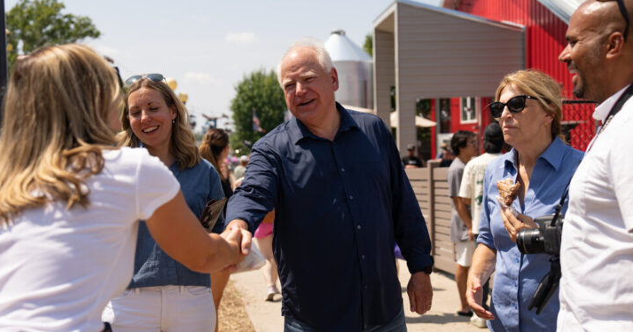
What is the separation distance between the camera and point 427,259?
3.36 m

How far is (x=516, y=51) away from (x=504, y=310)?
13.5 meters

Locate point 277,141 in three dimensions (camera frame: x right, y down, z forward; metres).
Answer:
(-0.20, -0.13, 3.31)

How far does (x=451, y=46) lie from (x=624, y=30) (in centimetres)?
1342

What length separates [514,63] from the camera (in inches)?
617

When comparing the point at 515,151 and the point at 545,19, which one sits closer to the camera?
the point at 515,151

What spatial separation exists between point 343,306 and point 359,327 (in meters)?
0.12

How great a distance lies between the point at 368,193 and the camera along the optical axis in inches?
127

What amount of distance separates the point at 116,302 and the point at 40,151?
5.42 feet

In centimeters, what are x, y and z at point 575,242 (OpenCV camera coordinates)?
(84, 25, 208)

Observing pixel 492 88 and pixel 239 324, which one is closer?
pixel 239 324

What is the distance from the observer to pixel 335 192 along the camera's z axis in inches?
126

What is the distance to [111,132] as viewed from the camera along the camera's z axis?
77.8 inches

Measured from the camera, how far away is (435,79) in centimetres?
1514

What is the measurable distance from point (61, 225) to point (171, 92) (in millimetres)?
2205

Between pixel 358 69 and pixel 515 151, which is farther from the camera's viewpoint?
pixel 358 69

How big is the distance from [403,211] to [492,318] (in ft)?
2.34

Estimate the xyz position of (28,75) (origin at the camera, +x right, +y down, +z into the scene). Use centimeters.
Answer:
(-86, -27, 190)

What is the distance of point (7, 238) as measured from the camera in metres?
1.76

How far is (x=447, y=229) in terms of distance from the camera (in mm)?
9234

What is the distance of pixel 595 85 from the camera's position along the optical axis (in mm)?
2169

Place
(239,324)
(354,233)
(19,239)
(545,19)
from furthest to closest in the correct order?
(545,19) > (239,324) > (354,233) > (19,239)

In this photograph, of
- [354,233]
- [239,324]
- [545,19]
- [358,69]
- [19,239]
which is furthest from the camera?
[358,69]
